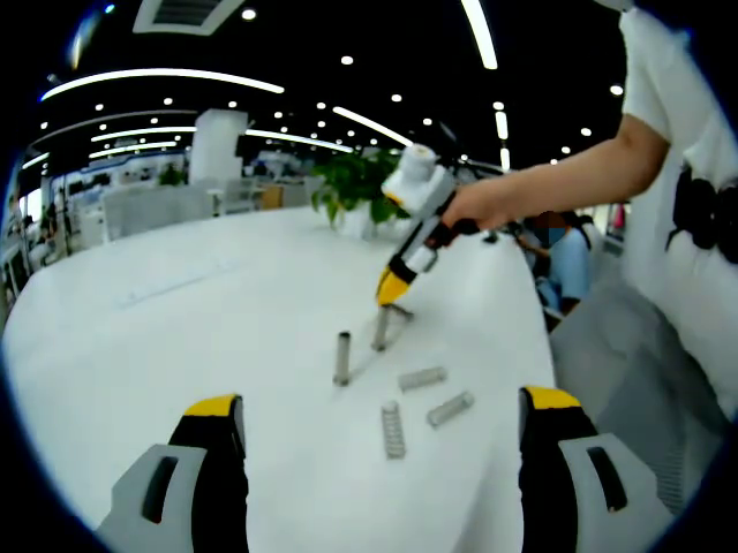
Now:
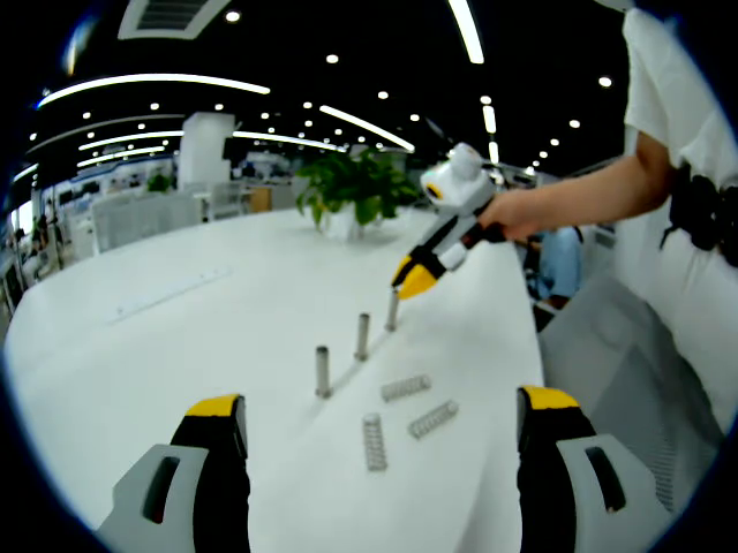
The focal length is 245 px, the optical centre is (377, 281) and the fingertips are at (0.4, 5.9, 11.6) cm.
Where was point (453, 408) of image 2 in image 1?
[469, 399]
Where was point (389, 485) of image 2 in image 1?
[406, 473]
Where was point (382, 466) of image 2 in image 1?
[400, 454]
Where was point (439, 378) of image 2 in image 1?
[455, 371]
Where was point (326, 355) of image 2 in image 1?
[348, 341]
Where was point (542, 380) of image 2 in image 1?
[553, 378]
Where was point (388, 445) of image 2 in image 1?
[406, 433]
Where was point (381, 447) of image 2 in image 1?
[400, 435]
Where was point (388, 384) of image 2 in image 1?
[405, 374]
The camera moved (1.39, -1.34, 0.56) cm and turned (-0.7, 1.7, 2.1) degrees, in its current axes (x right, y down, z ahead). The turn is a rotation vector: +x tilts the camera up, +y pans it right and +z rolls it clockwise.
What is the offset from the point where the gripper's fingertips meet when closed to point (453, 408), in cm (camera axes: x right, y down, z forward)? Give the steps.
Match in image 1: (469, 399)
Lens distortion: too large to triangulate
Depth ≈ 20.6 cm
Right of the camera ≈ 7.4 cm
Down from the camera ≈ 12.3 cm
Offset = (right, down, depth) - fingertips = (7.4, 12.3, 20.6) - (0.4, 5.9, 11.6) = (7.0, 6.4, 9.0) cm
If I closed now, would that point be between the fingertips? no
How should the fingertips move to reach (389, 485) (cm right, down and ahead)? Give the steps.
Match in image 1: (406, 473)
Lens distortion: too large to triangulate
Depth ≈ 13.7 cm
Right of the camera ≈ 0.9 cm
Down from the camera ≈ 15.4 cm
Offset = (right, down, depth) - fingertips = (0.9, 15.4, 13.7) - (0.4, 5.9, 11.6) = (0.5, 9.5, 2.1) cm
If I closed now, would that point be between the fingertips? no
